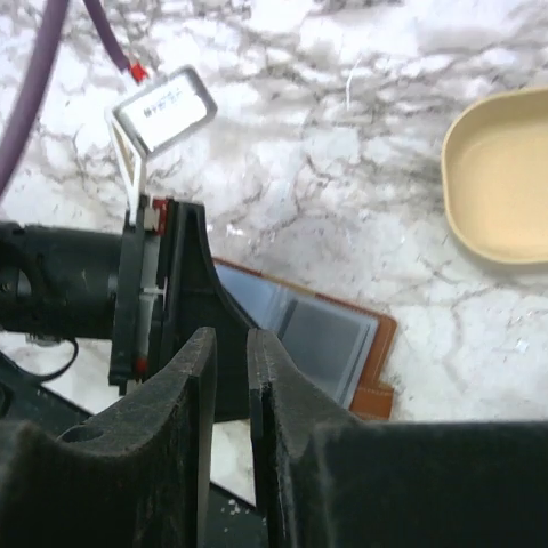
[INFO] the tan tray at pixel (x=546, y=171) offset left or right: right: 190 mm
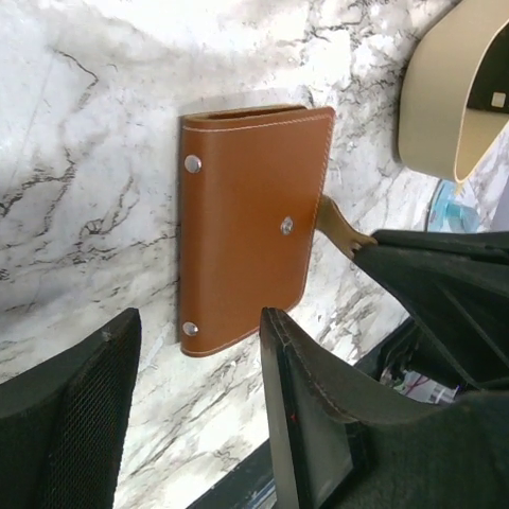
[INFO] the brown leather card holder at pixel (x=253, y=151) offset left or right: right: 20 mm
